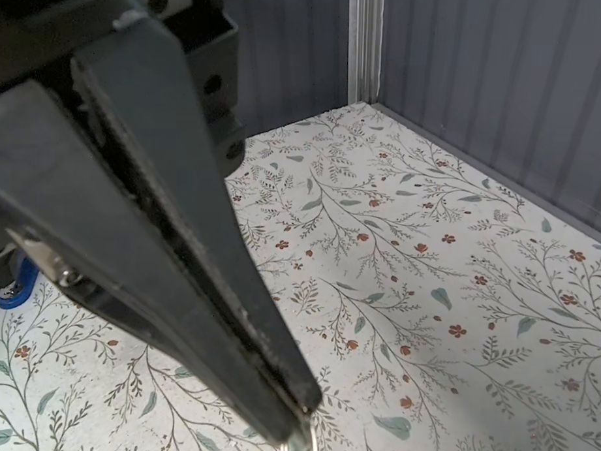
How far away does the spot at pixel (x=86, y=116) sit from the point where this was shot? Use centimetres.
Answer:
9.8 centimetres
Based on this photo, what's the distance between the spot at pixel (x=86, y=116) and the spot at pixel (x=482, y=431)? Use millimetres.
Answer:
387 millimetres
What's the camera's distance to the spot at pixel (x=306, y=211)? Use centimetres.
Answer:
62.4 centimetres
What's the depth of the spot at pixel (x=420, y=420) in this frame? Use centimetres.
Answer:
37.7 centimetres
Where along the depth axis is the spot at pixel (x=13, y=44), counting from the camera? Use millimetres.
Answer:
87 millimetres
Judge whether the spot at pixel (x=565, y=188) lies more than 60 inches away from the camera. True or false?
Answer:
false
